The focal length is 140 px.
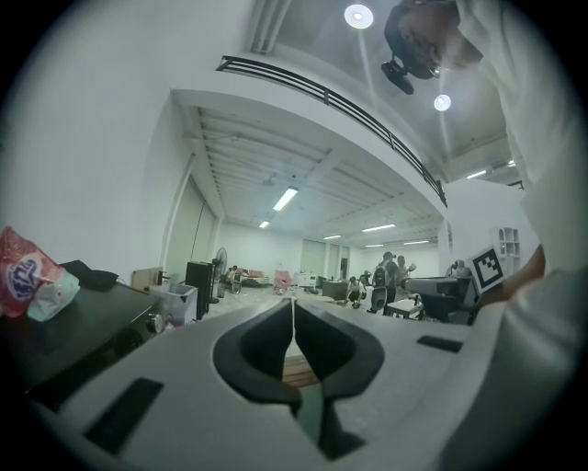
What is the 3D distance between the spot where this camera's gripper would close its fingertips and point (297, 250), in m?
7.200

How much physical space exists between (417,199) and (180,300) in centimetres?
404.9

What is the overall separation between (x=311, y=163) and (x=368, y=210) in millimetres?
2323

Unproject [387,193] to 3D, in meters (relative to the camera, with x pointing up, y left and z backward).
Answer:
(0.899, -2.083, -2.674)

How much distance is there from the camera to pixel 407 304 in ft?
6.306

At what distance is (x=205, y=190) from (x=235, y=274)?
329.4cm

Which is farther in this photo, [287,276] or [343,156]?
[287,276]

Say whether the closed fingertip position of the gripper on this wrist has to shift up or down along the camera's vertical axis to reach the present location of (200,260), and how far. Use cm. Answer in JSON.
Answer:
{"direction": "down", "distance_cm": 84.5}

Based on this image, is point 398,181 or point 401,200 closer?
point 398,181

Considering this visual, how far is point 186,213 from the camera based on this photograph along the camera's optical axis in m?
2.482

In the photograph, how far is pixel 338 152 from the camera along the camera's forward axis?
156.3 cm

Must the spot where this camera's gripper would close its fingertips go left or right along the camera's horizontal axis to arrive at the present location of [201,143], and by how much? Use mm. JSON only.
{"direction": "left", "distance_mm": 1415}

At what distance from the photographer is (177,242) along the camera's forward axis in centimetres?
226.0

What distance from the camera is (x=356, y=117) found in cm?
176.7

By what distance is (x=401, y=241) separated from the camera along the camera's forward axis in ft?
18.824

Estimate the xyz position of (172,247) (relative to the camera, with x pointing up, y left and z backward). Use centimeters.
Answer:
(-24.8, 218.6, -205.6)

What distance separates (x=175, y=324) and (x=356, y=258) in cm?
733.8

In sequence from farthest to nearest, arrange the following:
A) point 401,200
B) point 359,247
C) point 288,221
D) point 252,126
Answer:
point 359,247 > point 288,221 > point 401,200 > point 252,126

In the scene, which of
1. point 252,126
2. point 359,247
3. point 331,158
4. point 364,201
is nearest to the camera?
point 252,126

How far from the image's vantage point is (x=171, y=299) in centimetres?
114.8

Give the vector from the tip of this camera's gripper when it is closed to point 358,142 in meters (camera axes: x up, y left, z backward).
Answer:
(1.135, -0.763, -1.260)

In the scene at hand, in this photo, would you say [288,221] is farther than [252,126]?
Yes

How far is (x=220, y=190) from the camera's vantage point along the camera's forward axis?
11.584 ft

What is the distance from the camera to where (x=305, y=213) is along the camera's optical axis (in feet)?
15.012

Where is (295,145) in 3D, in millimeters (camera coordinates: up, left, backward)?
(1284, -35, -1821)

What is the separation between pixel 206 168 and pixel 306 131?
6.846ft

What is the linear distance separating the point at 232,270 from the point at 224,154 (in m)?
4.358
